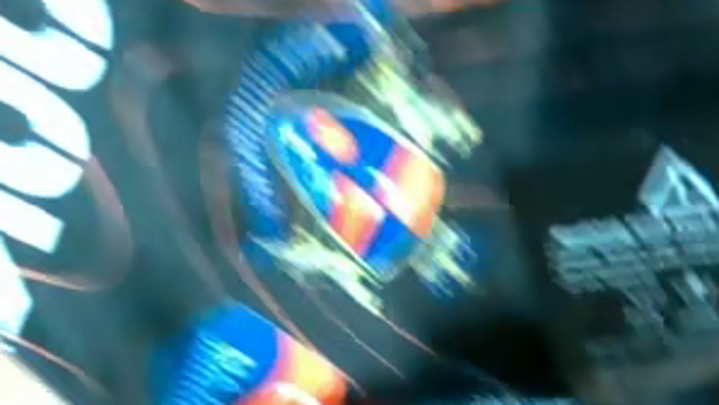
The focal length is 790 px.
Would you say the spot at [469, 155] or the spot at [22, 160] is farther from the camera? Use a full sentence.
From the camera's viewpoint, the farther of the spot at [469, 155] and the spot at [22, 160] is the spot at [22, 160].
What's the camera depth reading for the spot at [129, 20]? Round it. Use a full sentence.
From the viewpoint of this photo, the spot at [129, 20] is 16 centimetres away.
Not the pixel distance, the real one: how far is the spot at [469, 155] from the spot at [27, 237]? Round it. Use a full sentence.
The spot at [27, 237] lies at a distance from the spot at [469, 155] of about 10 centimetres.
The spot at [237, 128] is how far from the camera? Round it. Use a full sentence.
Relative to the camera, the spot at [237, 128] sits at a depth of 16 centimetres.
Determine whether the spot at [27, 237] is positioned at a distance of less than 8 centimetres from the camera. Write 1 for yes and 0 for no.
0
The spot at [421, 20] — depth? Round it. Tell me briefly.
The depth at the spot at [421, 20] is 14 centimetres.
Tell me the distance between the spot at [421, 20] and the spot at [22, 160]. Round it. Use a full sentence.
In the real scene, the spot at [421, 20] and the spot at [22, 160] are separated by 10 centimetres, point to point.
